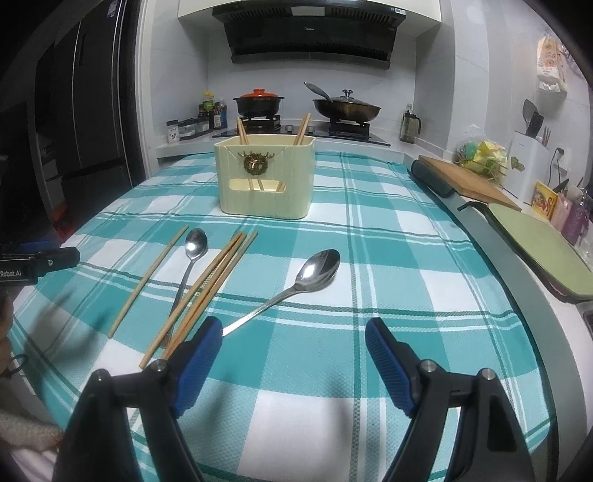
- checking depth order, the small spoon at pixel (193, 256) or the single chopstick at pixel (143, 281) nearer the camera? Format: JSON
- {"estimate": "single chopstick"}
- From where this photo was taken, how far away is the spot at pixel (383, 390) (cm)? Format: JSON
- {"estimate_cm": 15.5}
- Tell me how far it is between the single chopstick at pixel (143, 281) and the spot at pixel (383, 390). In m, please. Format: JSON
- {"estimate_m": 0.289}
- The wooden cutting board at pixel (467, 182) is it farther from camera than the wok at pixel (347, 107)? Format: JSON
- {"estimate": false}
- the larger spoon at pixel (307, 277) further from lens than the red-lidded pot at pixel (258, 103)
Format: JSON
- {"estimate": false}
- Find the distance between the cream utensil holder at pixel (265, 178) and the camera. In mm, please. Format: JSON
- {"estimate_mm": 336}
